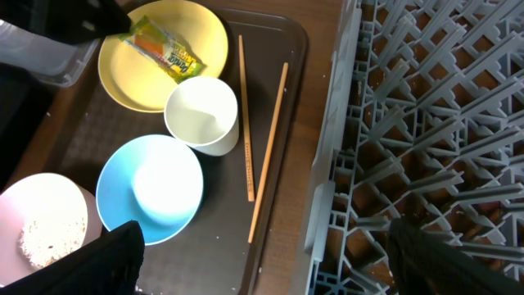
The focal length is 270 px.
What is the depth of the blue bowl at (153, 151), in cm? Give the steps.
True size ≈ 11.4 cm
Opposite edges: (103, 169), (197, 206)
Size in pixels = √((197 − 103)² + (206 − 169)²) = 101 px
Distance = focal length × true size ÷ size in pixels = 270 × 11.4 ÷ 101 = 30.5 cm
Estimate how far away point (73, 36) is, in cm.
22.7
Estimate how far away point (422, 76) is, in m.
0.345
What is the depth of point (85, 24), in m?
0.232
